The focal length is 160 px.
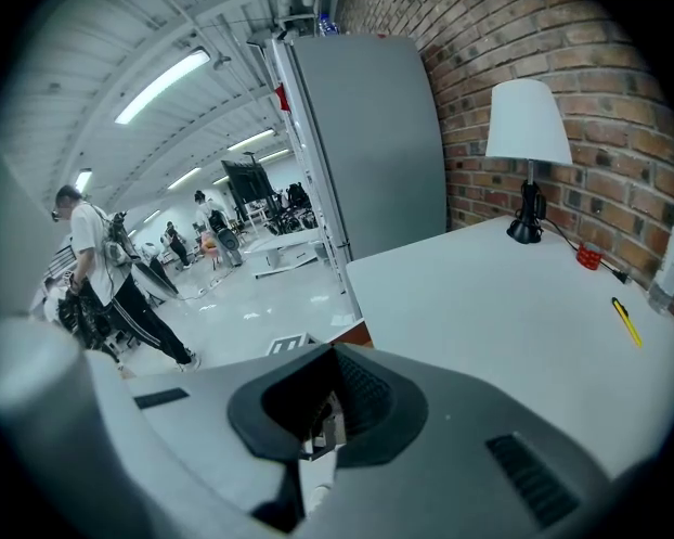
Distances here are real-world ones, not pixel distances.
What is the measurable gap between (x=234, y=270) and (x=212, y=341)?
5.171 feet

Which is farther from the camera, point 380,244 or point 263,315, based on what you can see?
point 263,315

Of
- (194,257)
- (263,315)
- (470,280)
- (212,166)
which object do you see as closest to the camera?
(470,280)

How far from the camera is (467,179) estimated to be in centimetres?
51.8

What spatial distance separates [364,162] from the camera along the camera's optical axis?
0.512 metres

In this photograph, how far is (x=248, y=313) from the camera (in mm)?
1589

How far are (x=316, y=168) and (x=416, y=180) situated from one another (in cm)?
39.0

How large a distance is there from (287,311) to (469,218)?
149.0 cm

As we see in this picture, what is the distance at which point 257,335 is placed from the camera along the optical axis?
1306mm

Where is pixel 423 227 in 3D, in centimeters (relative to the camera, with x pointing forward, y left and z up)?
(66.8, -38.4, 18.7)

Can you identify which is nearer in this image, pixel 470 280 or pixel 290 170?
pixel 470 280

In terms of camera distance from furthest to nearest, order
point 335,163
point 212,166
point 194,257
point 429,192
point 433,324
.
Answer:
point 194,257 → point 212,166 → point 429,192 → point 335,163 → point 433,324

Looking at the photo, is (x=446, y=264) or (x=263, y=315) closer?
(x=446, y=264)

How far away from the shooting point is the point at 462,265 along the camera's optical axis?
0.294 m

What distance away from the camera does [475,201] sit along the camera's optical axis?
52.6cm

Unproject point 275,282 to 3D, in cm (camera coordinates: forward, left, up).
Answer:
(196.6, 76.1, -16.4)

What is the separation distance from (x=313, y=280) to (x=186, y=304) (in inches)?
91.62

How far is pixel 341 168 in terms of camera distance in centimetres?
51.5

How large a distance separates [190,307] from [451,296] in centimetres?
311.2

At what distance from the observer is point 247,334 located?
1348mm

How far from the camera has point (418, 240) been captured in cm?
69.7

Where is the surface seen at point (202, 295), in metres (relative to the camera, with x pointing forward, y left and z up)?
(2.223, 2.200, -0.439)

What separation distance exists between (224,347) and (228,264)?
2.165m
